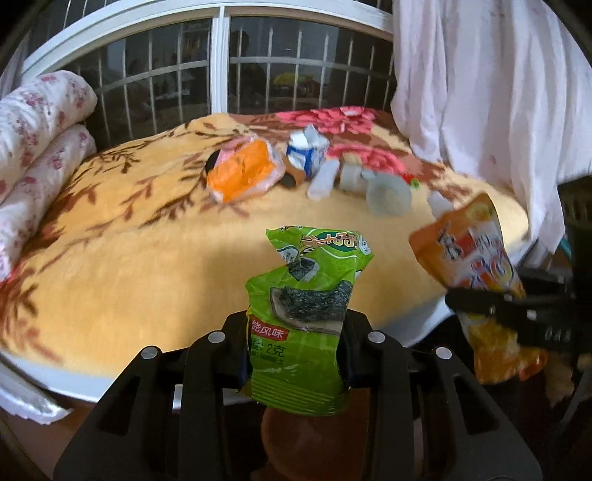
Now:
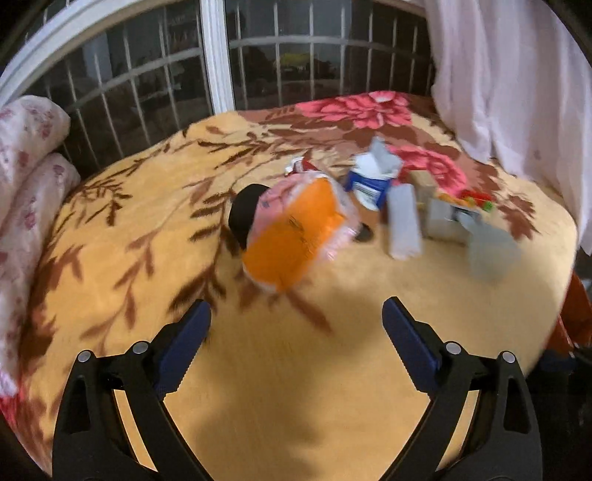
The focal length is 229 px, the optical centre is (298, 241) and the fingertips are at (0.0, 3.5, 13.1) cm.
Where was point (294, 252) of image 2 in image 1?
[237, 178]
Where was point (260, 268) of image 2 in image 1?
[214, 184]
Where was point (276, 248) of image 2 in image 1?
[226, 174]
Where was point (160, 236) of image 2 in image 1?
[159, 178]
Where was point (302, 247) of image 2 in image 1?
[242, 176]
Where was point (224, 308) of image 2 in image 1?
[190, 210]
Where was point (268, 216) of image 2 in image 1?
[224, 157]
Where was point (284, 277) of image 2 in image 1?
[229, 193]
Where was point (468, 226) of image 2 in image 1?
[368, 178]
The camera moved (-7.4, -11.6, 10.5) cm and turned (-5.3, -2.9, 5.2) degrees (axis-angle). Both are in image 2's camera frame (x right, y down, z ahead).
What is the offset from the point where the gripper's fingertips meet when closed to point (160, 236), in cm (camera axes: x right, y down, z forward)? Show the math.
In image 1: (159, 178)
Lens distortion: too large to triangulate
Depth by eye ≈ 24.3 cm
Right of the camera ≈ -16.8 cm
Down from the camera ≈ -0.6 cm
Offset = (right, down, depth) − fingertips = (-16.8, -0.6, 24.3) − (0.0, 3.5, 13.1) = (-16.8, -4.1, 11.2) cm
Between the fingers? no
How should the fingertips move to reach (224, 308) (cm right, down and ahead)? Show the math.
In image 1: (190, 210)
Lens distortion: small
Without the rotation = (190, 210) rotated by (5.3, 2.9, -5.2) degrees = (199, 198)
Disparity in y = 198 − 308 = -110 px
Pixels from centre = 198 − 241 = -43 px
Depth = (focal length × move down − pixels from centre × move ahead) ÷ disparity = (229 × (-11.6) − (-43) × 10.5) ÷ (-110) = (-2656.4 − (-451.5)) ÷ (-110) = -2204.9 ÷ (-110) = 20.0 cm
Right of the camera ≈ -6.9 cm
Down from the camera ≈ 6.3 cm
Offset = (right, down, depth) − fingertips = (-6.9, 6.3, 20.0) − (0.0, 3.5, 13.1) = (-6.9, 2.8, 6.9) cm
Between the fingers? no
